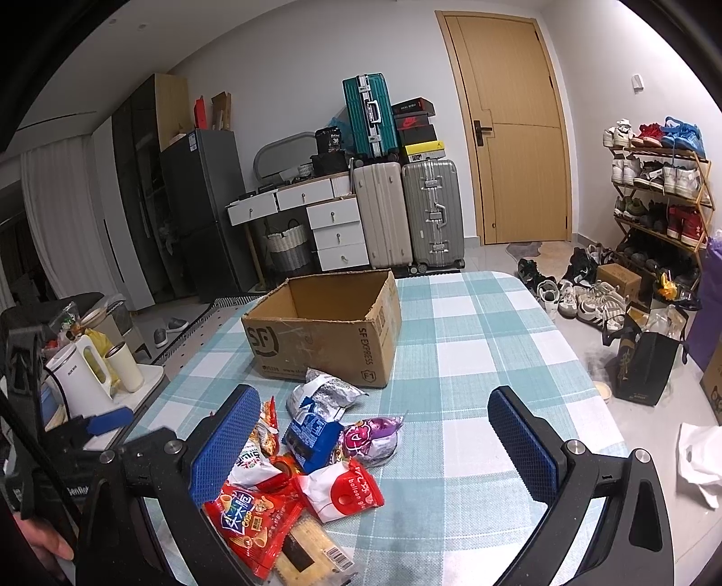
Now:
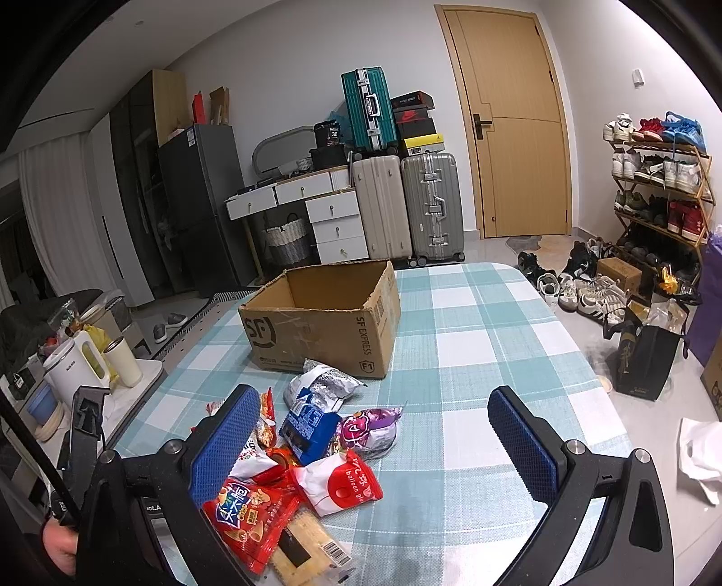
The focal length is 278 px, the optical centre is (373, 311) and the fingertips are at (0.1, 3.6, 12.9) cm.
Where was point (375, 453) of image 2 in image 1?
[377, 461]
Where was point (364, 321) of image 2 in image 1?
[366, 332]
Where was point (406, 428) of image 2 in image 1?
[407, 436]
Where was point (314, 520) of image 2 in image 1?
[317, 526]
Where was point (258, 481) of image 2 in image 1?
[262, 489]
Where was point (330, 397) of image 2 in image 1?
[332, 406]
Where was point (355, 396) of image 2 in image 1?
[357, 404]
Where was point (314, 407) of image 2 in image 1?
[317, 416]
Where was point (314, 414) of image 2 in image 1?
[317, 423]
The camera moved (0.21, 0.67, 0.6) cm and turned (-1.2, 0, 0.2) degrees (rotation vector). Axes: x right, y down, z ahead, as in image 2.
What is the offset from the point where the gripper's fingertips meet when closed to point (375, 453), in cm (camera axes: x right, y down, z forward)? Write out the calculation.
Same point in image 1: (377, 461)
Lens distortion: too large to triangulate
Depth ~ 26.2 cm
Right of the camera ~ 0.2 cm
Down from the camera ~ 14.8 cm
From the fingertips = (right, down, depth) - fingertips = (0.2, 14.8, 26.2) - (0.1, 3.6, 12.9) = (0.1, 11.2, 13.3) cm
Between the fingers? no
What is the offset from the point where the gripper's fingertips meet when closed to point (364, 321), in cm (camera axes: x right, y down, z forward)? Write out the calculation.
Same point in image 1: (366, 332)
Lens distortion: small
Without the rotation = (366, 332) rotated by (1.2, 0, -0.2) degrees = (366, 326)
Shift in y = 326 - 321 = 5 px, too small to triangulate
Depth ~ 33.7 cm
Right of the camera = (x - centre x) * depth / focal length = (364 - 373) * 33.7 / 278 = -1.1 cm
Down from the camera = (y - centre y) * depth / focal length = (321 - 311) * 33.7 / 278 = 1.2 cm
From the fingertips = (right, down, depth) - fingertips = (-1.1, 1.2, 33.7) - (0.1, 3.6, 12.9) = (-1.2, -2.4, 20.8) cm
Between the fingers? no
